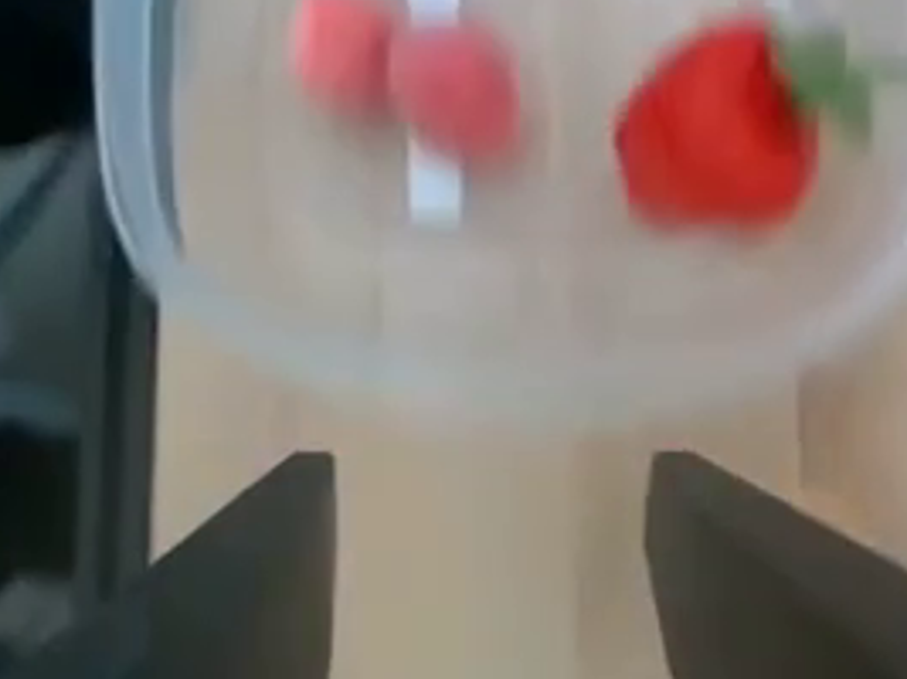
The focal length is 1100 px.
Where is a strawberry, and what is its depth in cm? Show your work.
Position in the image: (738, 93)
Edges: (637, 207), (845, 43)
Size in pixels = sqrt((845 - 637)^2 + (207 - 43)^2) = 265 px
Physical size: about 4.9 cm
Depth = focal length * physical size / size in pixels = 1100 * 4.9 / 265 = 20.3 cm
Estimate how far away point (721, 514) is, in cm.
8.9
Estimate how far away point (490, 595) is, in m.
0.251
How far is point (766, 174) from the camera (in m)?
0.207
